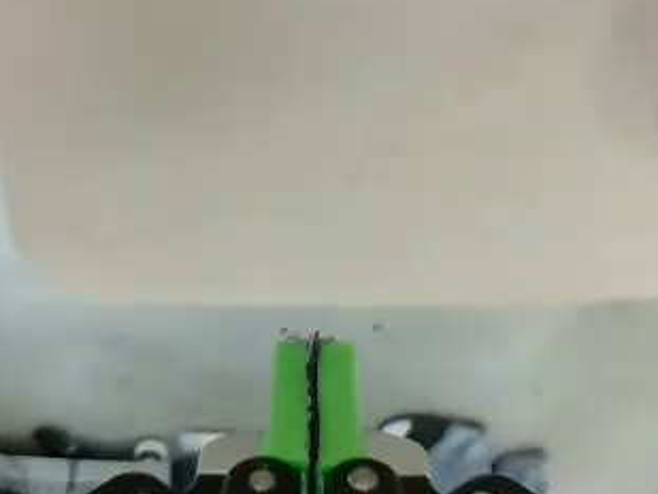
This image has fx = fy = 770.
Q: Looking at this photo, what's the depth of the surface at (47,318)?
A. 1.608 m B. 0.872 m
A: A.
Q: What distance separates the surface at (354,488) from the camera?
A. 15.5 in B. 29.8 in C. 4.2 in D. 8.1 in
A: C.
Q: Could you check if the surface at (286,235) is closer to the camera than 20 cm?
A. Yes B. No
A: B.
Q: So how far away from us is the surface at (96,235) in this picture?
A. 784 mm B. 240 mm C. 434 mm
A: C.
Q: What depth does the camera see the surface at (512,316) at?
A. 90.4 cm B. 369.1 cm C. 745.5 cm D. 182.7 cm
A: D.
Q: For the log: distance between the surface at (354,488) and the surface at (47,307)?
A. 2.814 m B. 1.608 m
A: B.
